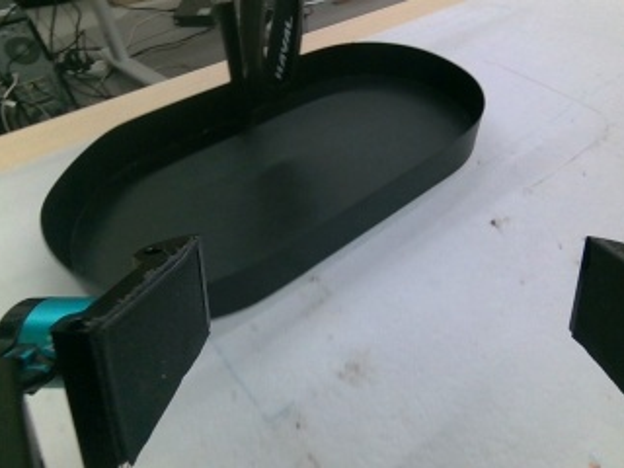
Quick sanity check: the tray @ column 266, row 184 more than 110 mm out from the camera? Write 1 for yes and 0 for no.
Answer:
1
